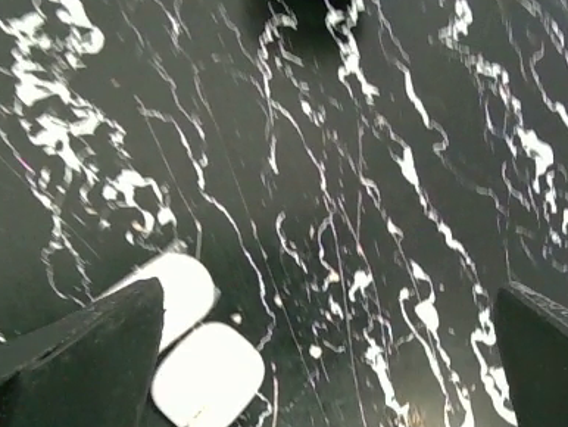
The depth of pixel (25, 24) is 38 cm.
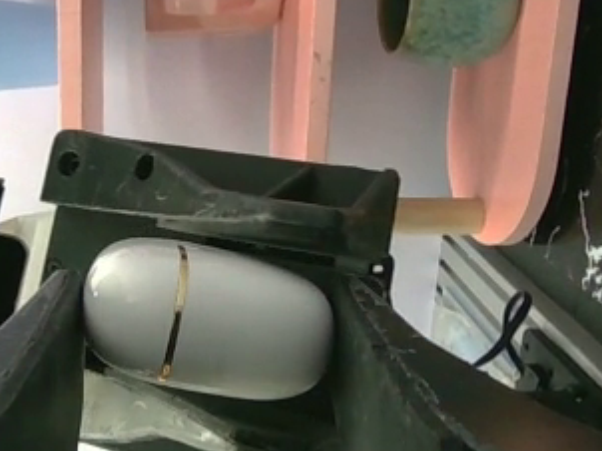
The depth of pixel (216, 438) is 15 cm.
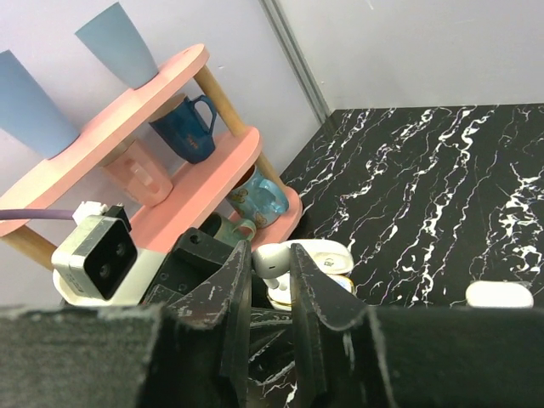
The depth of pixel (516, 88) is 60 cm.
